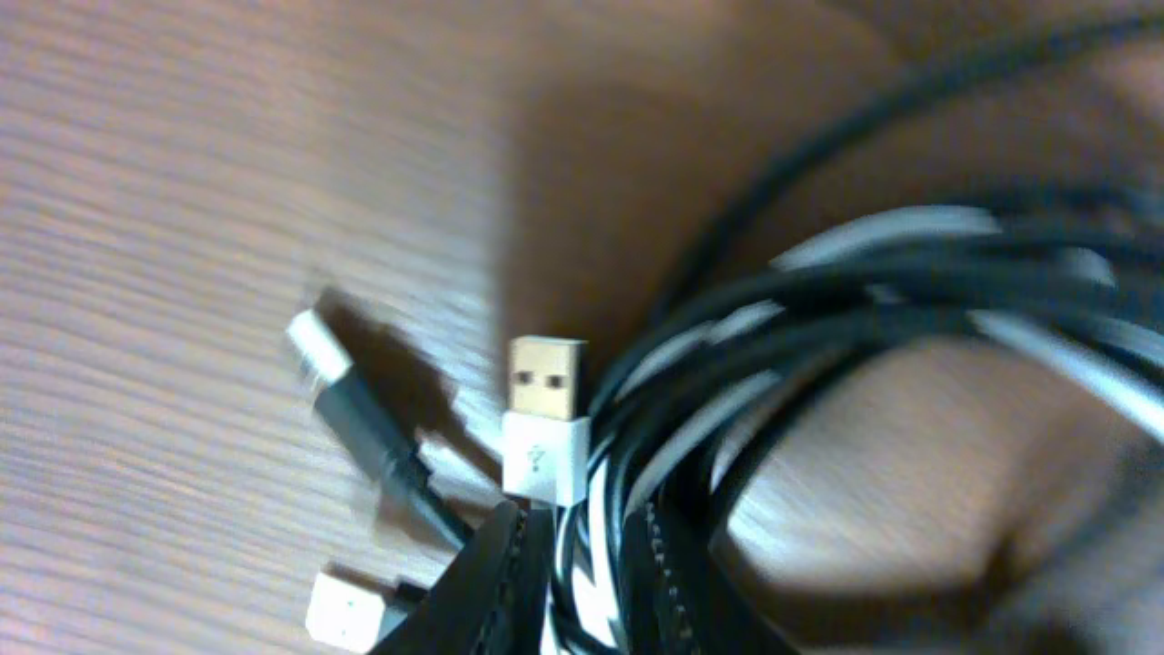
The span of the small connector @ (542,428) from edge to edge is 1.4cm.
Based on the photo, the length of the small connector @ (542,428) is estimated at 2.6cm.
From the viewpoint of this photo, the small connector @ (542,428) is 9.3cm away.
